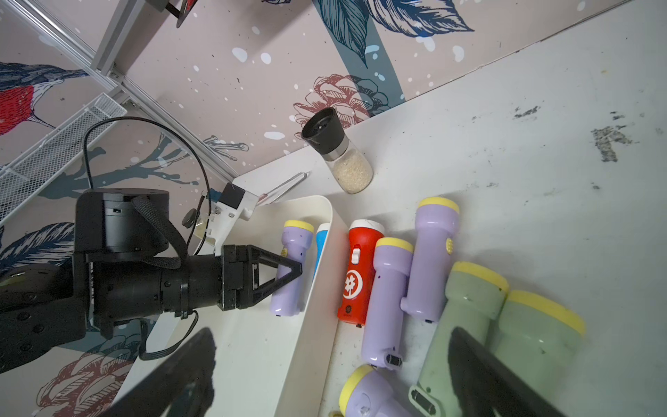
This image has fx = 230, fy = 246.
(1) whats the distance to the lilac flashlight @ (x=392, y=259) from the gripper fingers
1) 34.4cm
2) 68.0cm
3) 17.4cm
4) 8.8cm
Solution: 3)
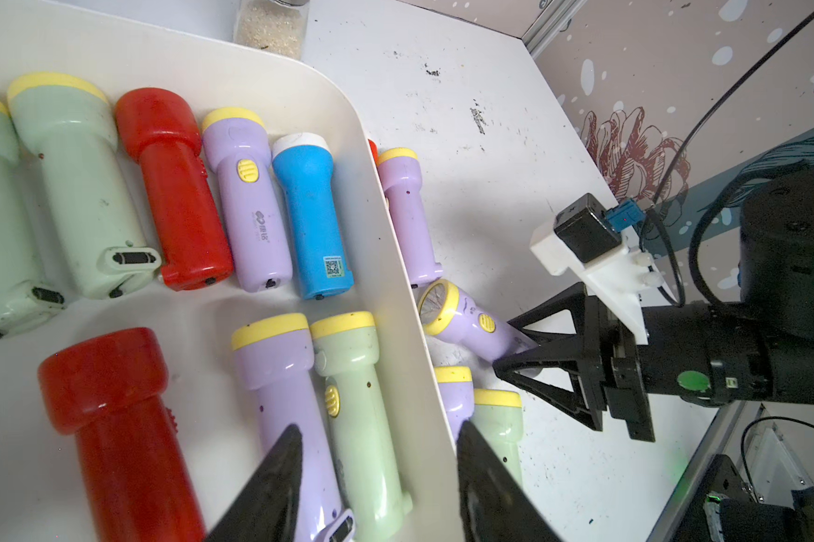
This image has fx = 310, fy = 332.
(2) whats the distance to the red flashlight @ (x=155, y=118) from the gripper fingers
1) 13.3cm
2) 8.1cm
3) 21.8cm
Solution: 3)
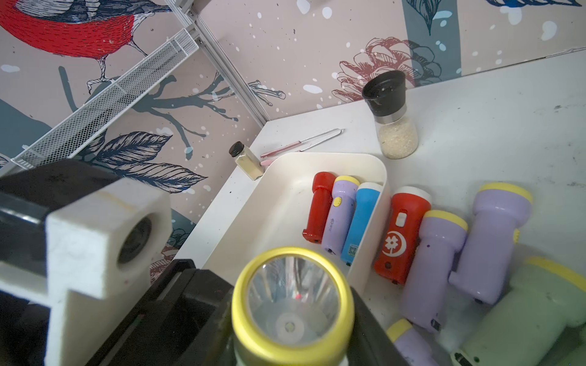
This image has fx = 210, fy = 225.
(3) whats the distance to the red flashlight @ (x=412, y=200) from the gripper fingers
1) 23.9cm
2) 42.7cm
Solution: 1)
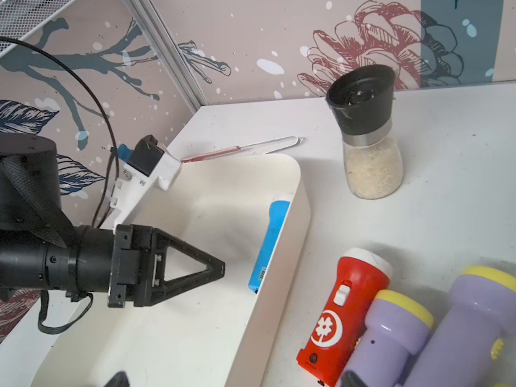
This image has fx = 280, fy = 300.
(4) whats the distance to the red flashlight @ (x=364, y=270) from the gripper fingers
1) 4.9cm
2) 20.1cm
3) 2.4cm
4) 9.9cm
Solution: 2)
